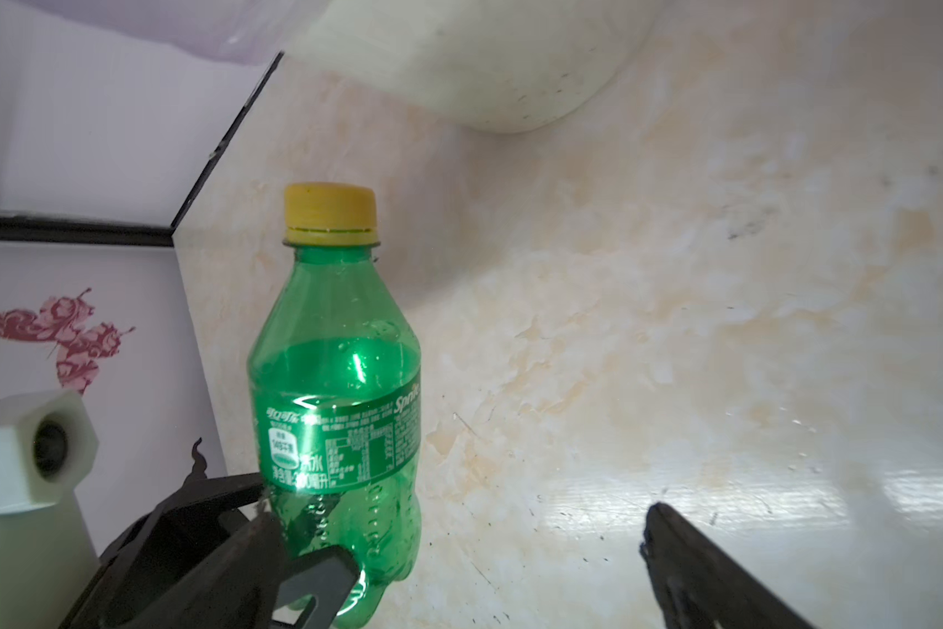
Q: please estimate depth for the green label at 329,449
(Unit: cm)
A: Looks like 12.3 centimetres.
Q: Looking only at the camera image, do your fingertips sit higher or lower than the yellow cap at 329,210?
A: The fingertips are lower in the camera image.
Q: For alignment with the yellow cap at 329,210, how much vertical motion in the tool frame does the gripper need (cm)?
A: Moving 6.2 centimetres up aligns it.
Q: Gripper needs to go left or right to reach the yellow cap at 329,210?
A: Going by the photo, left.
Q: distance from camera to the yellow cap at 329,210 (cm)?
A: Estimated at 11.7 centimetres.
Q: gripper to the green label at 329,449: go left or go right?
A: Left, that's it.
